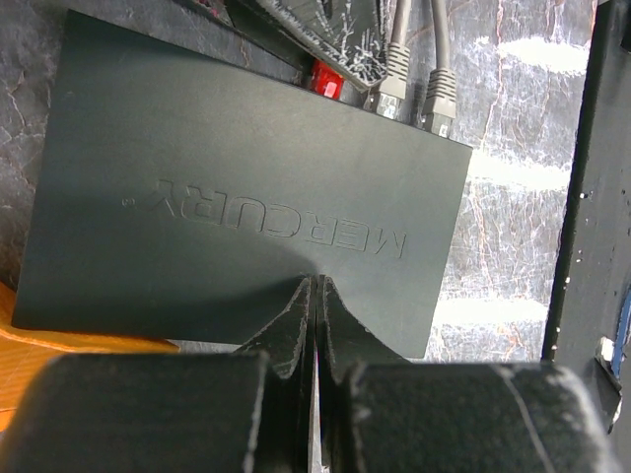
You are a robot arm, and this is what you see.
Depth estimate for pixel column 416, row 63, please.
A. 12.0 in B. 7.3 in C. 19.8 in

B. 7.3 in

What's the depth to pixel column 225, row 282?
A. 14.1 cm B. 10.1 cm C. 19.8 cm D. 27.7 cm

A. 14.1 cm

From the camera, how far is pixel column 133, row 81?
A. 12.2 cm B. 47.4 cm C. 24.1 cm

A. 12.2 cm

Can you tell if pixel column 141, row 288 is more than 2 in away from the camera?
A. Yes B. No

A. Yes

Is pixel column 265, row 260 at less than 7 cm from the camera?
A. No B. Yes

A. No

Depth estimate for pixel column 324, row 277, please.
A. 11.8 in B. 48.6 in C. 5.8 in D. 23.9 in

C. 5.8 in

